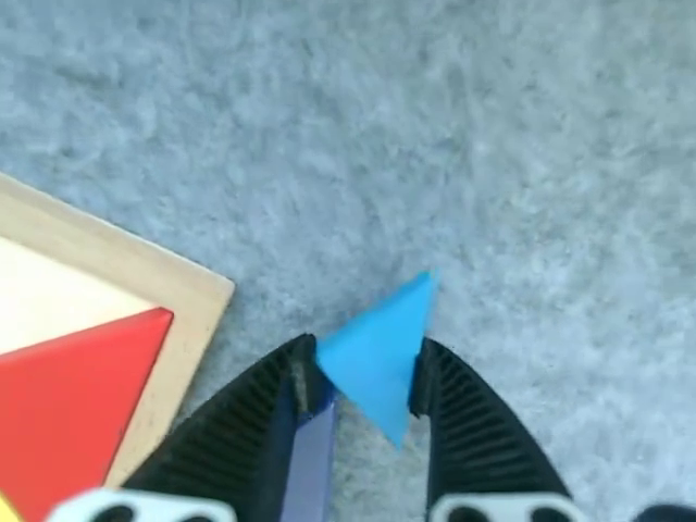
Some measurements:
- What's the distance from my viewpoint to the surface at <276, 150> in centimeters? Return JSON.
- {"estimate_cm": 10.9}
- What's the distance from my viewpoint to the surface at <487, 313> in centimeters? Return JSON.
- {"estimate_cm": 12.3}
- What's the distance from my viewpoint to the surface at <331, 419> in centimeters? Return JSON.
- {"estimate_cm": 12.6}
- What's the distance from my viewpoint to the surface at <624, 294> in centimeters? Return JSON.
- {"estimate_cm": 12.1}
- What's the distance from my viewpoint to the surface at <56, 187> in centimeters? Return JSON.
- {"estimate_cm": 11.3}
